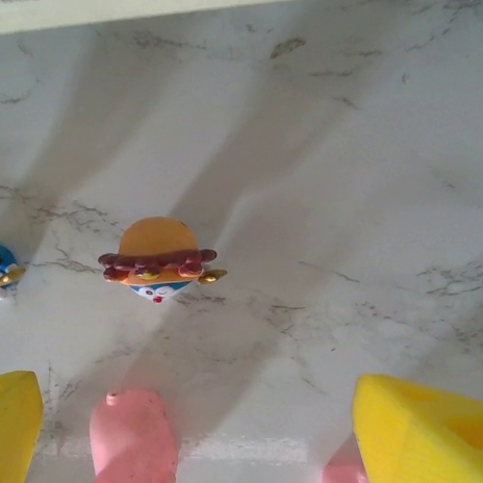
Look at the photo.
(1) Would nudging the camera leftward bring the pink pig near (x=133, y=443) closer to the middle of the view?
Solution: Yes.
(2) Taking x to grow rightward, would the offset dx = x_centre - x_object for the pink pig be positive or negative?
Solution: Positive.
